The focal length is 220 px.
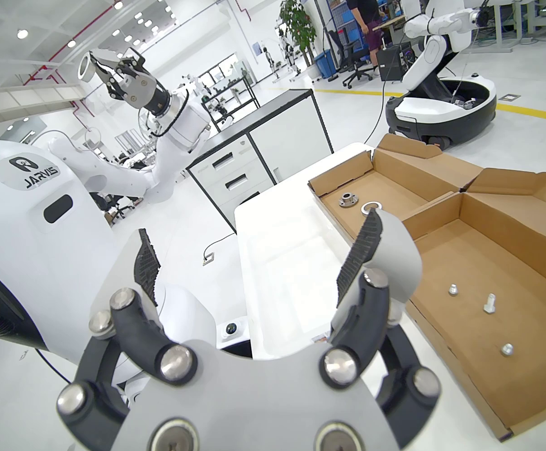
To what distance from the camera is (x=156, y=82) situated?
42.7 centimetres

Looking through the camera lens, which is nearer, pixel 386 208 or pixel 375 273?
pixel 375 273

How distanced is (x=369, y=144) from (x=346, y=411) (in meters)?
2.547

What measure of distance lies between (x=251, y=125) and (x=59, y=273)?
945 millimetres

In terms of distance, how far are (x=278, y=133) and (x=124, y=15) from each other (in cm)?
668.2

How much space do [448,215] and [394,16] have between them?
14.149ft

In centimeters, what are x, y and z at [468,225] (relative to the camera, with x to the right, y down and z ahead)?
(38.9, 0.2, 43.3)

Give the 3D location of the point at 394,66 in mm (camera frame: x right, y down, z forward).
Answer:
(1749, -2280, 2990)

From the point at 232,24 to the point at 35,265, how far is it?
7.075m

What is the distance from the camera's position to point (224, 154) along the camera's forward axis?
3.503 feet

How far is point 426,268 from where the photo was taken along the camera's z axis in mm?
412

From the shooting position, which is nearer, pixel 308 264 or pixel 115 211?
pixel 308 264

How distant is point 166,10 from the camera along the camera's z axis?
4765 millimetres

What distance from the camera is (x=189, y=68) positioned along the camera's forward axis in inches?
211.55

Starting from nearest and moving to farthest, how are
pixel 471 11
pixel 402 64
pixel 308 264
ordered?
pixel 308 264, pixel 471 11, pixel 402 64

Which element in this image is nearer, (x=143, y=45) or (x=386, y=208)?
(x=386, y=208)

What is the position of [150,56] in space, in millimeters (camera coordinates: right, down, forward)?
(-3184, -4372, 5109)

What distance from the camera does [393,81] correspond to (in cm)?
313.1

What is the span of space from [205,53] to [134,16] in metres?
1.853

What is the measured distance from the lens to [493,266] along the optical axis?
1.184 ft

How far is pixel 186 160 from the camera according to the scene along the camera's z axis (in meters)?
0.596

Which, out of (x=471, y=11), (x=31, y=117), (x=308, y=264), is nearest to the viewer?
(x=308, y=264)

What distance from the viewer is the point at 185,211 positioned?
3541mm
